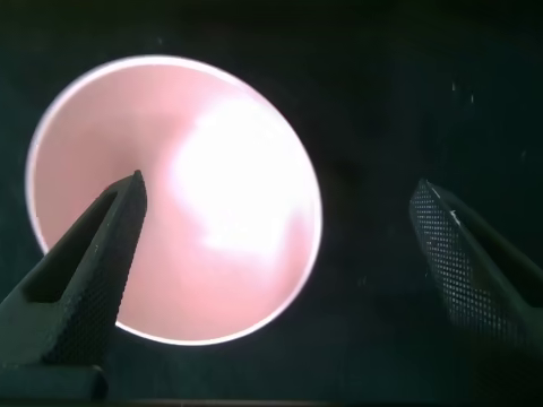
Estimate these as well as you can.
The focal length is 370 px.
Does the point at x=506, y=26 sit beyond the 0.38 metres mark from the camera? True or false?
false

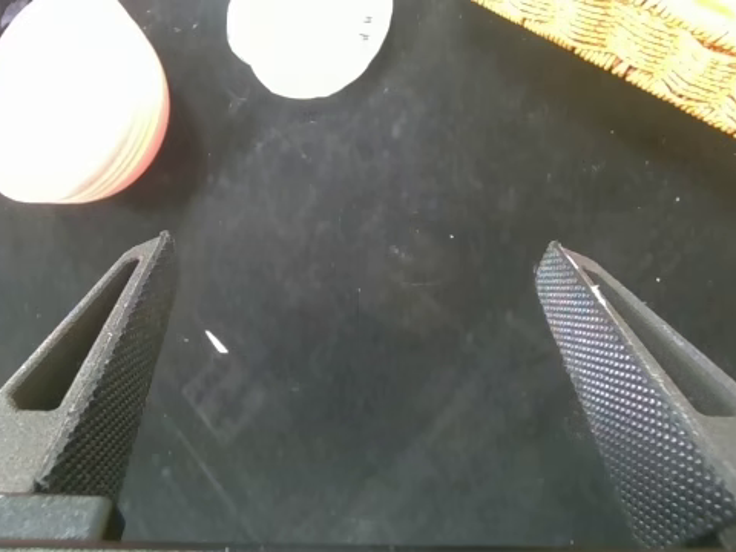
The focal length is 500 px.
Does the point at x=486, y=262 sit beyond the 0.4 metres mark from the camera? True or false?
false

